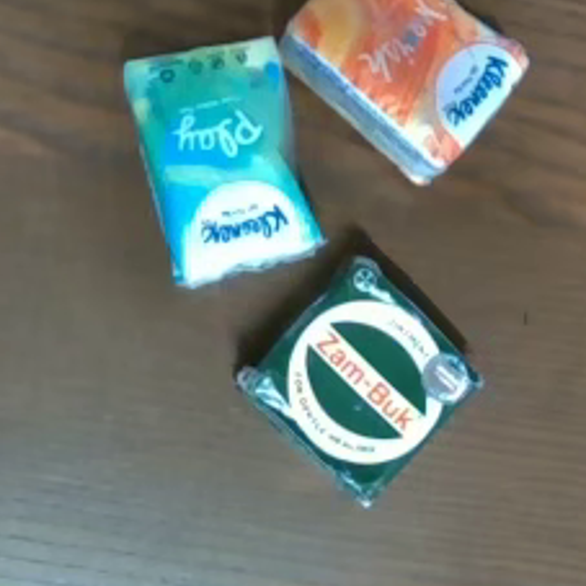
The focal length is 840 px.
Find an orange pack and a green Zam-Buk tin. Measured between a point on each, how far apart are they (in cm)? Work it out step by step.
Orange pack: pixel (416, 70), depth ~ 28.5 cm
Green Zam-Buk tin: pixel (360, 385), depth ~ 29.0 cm
Difference in the image plane ~ 10.9 cm
Depth difference = 29.0 - 28.5 = 0.5 cm
Distance = sqrt(difference in the image plane**2 + depth difference**2) = sqrt(10.9**2 + 0.5**2) = 10.9 cm
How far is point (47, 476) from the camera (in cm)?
30.1
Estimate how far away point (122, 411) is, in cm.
30.4
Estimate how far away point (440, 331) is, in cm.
31.8
